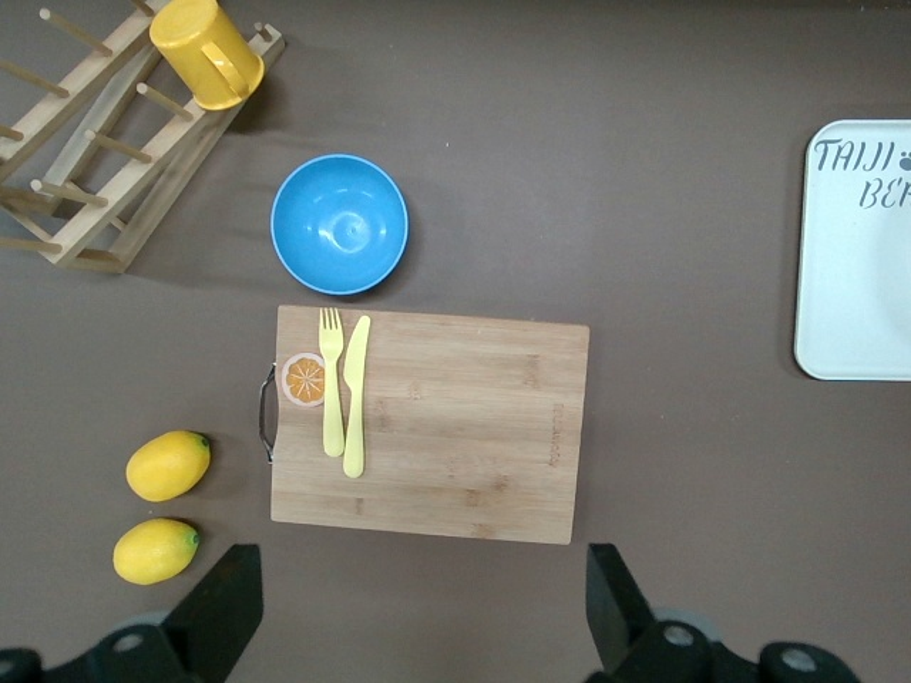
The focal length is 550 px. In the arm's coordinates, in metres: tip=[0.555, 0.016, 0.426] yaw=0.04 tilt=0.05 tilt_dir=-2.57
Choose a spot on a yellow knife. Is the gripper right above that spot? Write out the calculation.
Yellow knife: at (352, 463)
Spot straight below the gripper: (468, 361)
Offset right in the image ≈ -0.125 m
Offset up in the image ≈ -0.106 m
Image right, in the arm's axes = (cos(yaw), sin(yaw)) = (cos(0.04), sin(0.04)) = (0.999, 0.040)
Image up, in the arm's axes = (-sin(yaw), cos(yaw)) = (-0.040, 0.999)
Move = offset right × image right + offset up × image up = -0.125 × (0.999, 0.040) + (-0.106) × (-0.040, 0.999) = (-0.121, -0.111) m
New position = tip + move = (0.555, 0.016) + (-0.121, -0.111) = (0.434, -0.095) m
Length of the move = √((-0.121)² + (-0.111)²) = 0.164 m
Lined up (within 0.02 m)? 0.164 ≥ 0.02, so no
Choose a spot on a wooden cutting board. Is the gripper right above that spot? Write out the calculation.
Wooden cutting board: at (473, 399)
Spot straight below the gripper: (468, 361)
Offset right in the image ≈ 0.004 m
Offset up in the image ≈ -0.039 m
Image right, in the arm's axes = (cos(yaw), sin(yaw)) = (cos(0.04), sin(0.04)) = (0.999, 0.040)
Image up, in the arm's axes = (-sin(yaw), cos(yaw)) = (-0.040, 0.999)
Move = offset right × image right + offset up × image up = 0.004 × (0.999, 0.040) + (-0.039) × (-0.040, 0.999) = (0.006, -0.039) m
New position = tip + move = (0.555, 0.016) + (0.006, -0.039) = (0.561, -0.023) m
Length of the move = √(0.006² + (-0.039)²) = 0.039 m
Lined up (within 0.02 m)? 0.039 ≥ 0.02, so no
